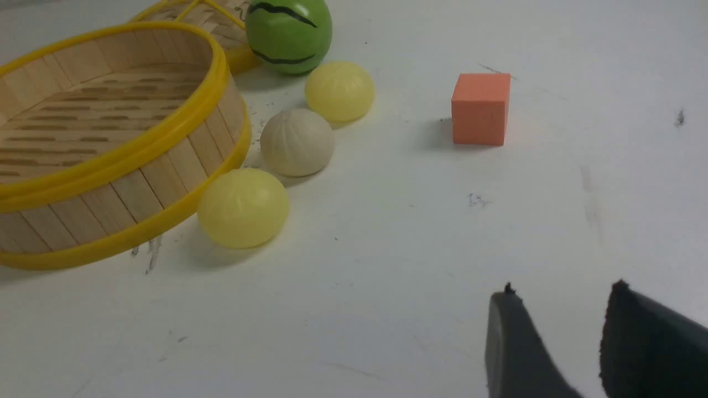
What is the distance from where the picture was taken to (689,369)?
81 mm

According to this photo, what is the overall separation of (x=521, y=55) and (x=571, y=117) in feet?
0.298

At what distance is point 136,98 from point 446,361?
0.338m

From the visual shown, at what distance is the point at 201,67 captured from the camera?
423mm

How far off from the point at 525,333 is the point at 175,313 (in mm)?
241

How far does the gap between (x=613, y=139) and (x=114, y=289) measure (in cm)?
32.2

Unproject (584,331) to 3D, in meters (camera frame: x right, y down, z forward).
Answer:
(0.100, 0.056, 0.230)

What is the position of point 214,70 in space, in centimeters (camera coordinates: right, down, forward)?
(-10.3, -9.5, 34.6)

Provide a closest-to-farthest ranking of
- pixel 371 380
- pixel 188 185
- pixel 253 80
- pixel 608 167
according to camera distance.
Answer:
pixel 371 380, pixel 608 167, pixel 188 185, pixel 253 80

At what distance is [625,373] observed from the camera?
0.098 meters

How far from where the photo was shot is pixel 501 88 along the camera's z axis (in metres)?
0.313

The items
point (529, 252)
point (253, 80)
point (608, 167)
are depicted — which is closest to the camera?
point (529, 252)

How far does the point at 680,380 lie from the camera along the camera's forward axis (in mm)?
80

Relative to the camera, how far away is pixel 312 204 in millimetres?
328

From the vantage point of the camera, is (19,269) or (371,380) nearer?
(371,380)

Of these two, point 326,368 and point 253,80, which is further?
point 253,80

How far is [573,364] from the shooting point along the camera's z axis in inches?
8.67

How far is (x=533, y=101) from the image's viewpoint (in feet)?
1.167

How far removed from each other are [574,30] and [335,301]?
1.000ft

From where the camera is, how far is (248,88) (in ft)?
1.480

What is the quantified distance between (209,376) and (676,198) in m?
0.262

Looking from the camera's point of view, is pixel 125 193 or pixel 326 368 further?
pixel 125 193

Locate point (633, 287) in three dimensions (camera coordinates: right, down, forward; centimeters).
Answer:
(12.7, 3.8, 23.9)
